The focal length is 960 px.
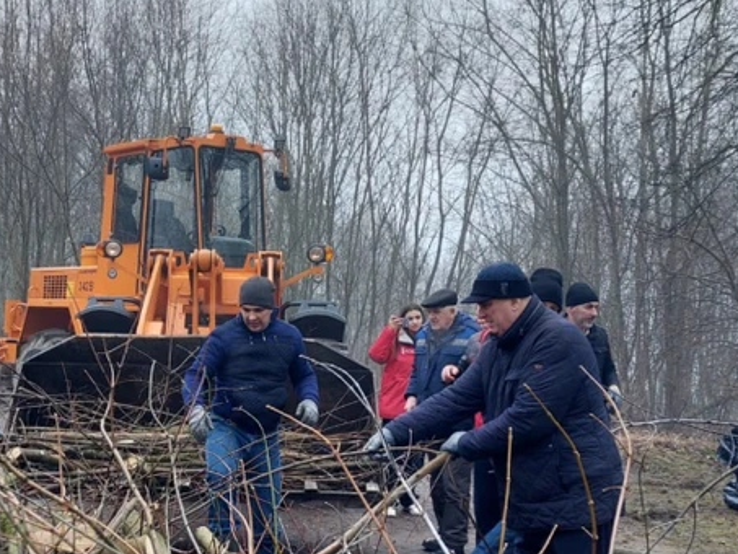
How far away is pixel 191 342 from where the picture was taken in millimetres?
6840

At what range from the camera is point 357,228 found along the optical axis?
2528 cm

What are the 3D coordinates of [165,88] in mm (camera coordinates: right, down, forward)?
(-4361, -4045, 20349)

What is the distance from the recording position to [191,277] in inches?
319

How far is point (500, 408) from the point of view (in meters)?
4.01

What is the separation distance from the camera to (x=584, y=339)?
3.85m

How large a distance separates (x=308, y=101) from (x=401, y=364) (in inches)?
691

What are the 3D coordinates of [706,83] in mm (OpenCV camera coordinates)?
(3478, -2021, 10911)

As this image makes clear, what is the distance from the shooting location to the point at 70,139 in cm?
1861

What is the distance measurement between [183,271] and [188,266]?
0.11m

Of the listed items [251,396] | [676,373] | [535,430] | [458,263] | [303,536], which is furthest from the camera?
[458,263]

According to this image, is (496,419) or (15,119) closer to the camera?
(496,419)

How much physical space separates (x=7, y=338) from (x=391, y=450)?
735 centimetres

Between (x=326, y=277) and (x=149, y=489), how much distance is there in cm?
2050

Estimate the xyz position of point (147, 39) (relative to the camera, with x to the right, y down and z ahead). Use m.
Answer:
(-4.67, -5.02, 20.03)

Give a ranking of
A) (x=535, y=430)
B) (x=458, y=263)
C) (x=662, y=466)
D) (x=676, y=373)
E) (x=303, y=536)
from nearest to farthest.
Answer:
(x=535, y=430) → (x=303, y=536) → (x=662, y=466) → (x=676, y=373) → (x=458, y=263)

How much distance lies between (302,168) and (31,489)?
2149 cm

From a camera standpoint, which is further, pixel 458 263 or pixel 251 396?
pixel 458 263

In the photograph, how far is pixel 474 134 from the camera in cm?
2339

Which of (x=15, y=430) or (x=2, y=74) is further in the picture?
(x=2, y=74)

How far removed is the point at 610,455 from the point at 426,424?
2.55 feet

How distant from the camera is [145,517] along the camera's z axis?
3204 millimetres

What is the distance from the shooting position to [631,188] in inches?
729
